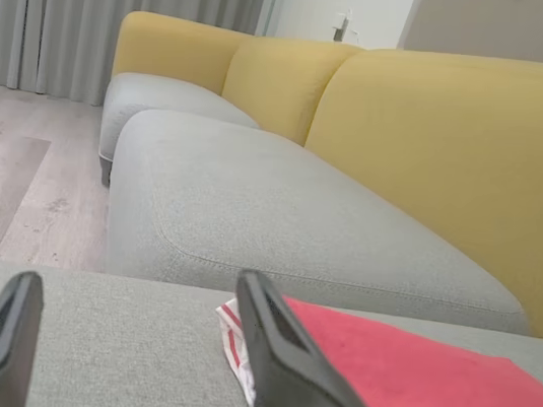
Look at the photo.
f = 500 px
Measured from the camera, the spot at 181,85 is 2.36 metres away.
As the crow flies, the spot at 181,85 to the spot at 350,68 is 0.99 metres.
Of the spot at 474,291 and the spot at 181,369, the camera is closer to the spot at 181,369.
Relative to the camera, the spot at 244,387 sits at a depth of 0.29 metres.
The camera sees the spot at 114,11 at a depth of 3.32 metres.
